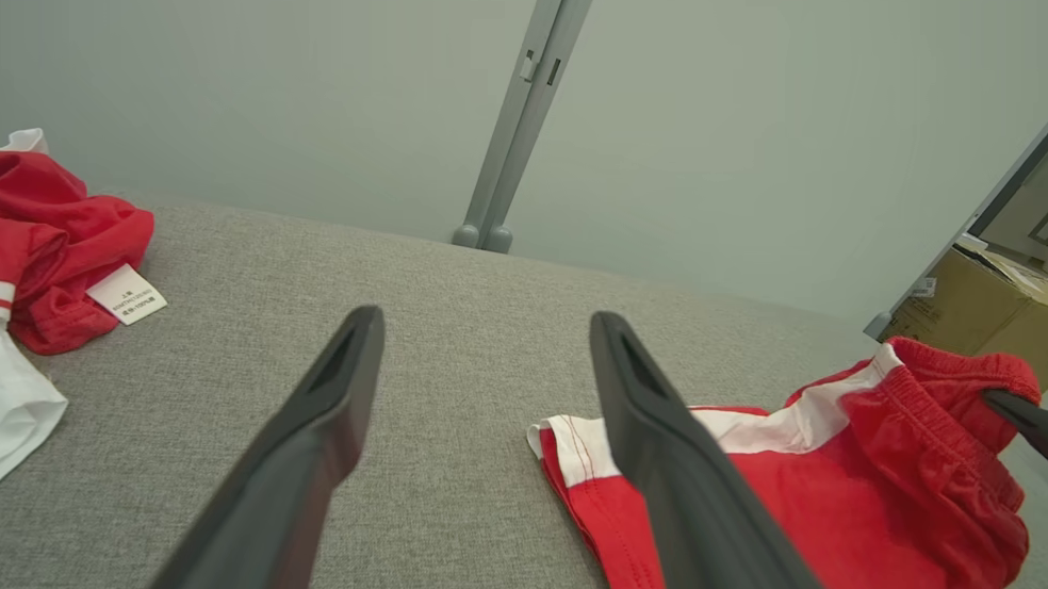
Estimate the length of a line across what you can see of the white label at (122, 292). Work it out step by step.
Physical span ≈ 2.8 cm
Endpoints: (107, 277), (146, 316)
Span in pixels = √((146 - 107)² + (316 - 277)²) = 55 px
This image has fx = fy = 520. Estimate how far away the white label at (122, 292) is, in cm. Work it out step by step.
Distance = focal length · physical span / span in pixels = 520 · 2.8 / 55 = 26.5 cm
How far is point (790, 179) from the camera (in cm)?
80.5
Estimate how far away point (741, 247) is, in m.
0.88
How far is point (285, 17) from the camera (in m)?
0.53
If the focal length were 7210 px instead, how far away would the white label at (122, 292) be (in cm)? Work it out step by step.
Distance = focal length · physical span / span in pixels = 7210 · 2.8 / 55 = 367.1 cm
